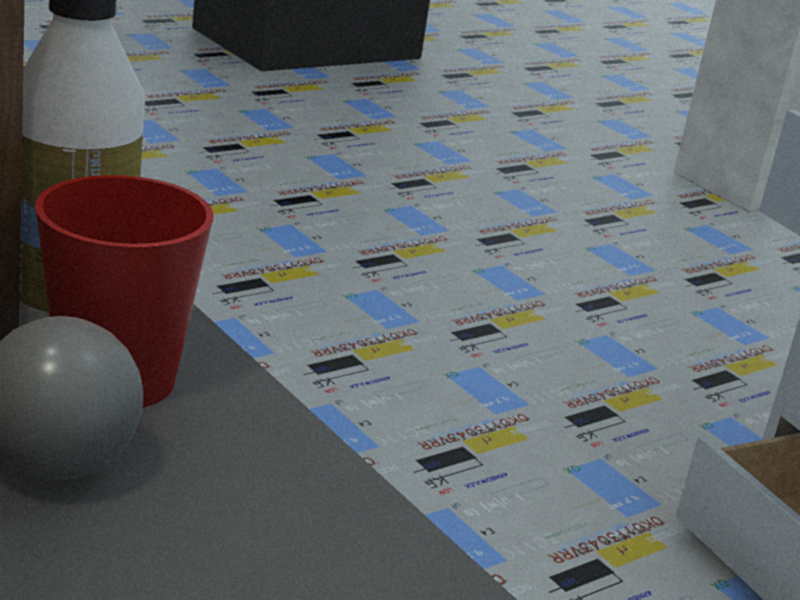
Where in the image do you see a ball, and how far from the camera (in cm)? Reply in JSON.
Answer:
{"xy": [66, 398], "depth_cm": 52.9}

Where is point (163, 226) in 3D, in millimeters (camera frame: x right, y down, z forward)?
(-110, -34, 640)

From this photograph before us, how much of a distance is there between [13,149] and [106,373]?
131 millimetres

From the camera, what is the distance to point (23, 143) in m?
0.630

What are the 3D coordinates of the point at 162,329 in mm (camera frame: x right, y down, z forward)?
(-105, 13, 605)

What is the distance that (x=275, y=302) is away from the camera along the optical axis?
220.4 cm

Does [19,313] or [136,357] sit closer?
[136,357]

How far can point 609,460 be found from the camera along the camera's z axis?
191.9cm

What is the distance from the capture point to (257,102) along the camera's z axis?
10.000ft

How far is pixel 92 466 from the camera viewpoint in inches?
21.60

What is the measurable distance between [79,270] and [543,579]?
1.174 m

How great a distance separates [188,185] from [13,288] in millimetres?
1959

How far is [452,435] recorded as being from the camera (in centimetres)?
192.0

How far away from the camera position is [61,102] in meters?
0.615

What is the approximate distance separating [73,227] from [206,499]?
0.485 feet

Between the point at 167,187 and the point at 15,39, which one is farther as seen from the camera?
the point at 167,187

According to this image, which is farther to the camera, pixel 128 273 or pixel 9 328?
pixel 9 328

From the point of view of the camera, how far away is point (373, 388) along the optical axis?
200.5 cm
